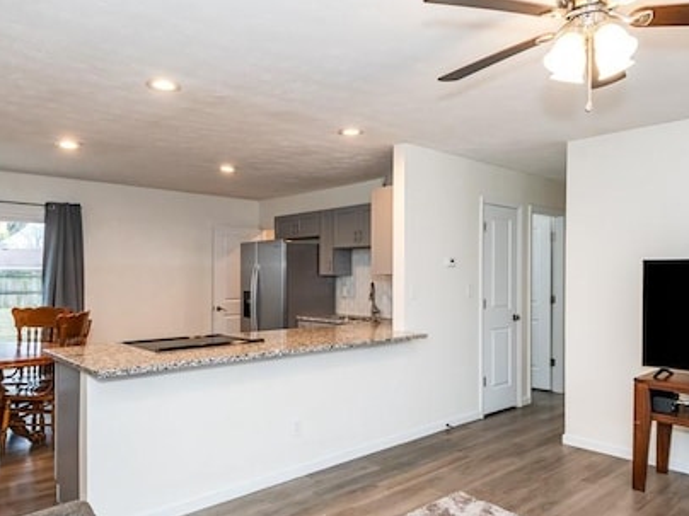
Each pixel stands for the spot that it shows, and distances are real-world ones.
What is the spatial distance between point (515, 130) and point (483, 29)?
1722 millimetres

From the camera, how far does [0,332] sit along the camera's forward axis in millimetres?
5321

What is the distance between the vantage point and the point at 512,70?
2816mm

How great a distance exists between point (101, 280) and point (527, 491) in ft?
15.9

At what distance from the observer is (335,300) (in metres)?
6.37

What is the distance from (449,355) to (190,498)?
2.58m

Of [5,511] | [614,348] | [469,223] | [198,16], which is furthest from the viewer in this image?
[469,223]

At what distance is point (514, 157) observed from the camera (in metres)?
4.87

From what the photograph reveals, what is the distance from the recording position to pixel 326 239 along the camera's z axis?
6.00 m

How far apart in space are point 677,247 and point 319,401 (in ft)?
8.85

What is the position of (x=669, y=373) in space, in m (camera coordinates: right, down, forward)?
(2.14, 0.77, 3.54)

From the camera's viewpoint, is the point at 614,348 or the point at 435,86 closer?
the point at 435,86

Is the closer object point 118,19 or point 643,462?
point 118,19

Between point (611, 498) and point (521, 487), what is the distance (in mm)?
522

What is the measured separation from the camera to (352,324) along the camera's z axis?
5.06 metres

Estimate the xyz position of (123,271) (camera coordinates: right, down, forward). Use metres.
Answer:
(-2.57, 0.17, 6.09)

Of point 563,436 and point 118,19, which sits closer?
point 118,19

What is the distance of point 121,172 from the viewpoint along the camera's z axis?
5.42 m

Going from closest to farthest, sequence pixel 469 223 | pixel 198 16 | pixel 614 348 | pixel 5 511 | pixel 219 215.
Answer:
pixel 198 16
pixel 5 511
pixel 614 348
pixel 469 223
pixel 219 215

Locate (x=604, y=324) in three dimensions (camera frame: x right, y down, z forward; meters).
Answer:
(1.98, 0.52, 4.11)

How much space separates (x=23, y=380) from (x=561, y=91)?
4720 millimetres

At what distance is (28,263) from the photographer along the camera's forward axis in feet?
18.0

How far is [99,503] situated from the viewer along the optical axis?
266 centimetres
